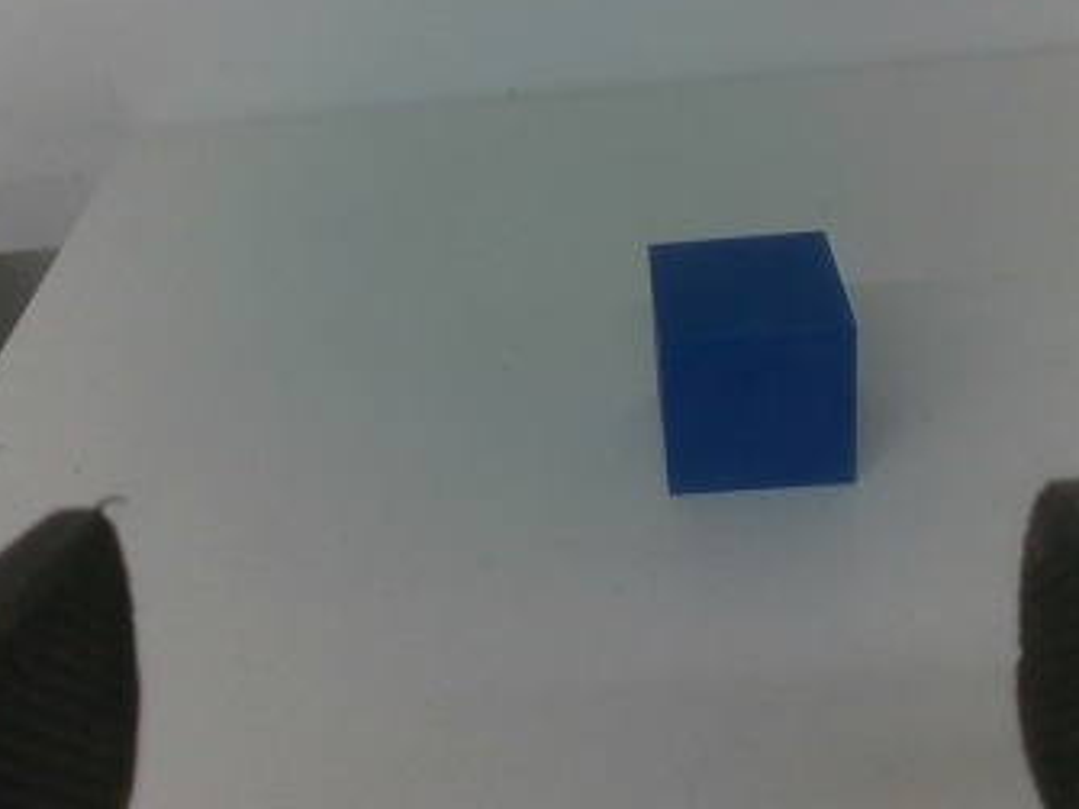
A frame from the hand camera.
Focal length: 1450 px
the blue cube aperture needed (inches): 2.0
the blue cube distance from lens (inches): 14.7
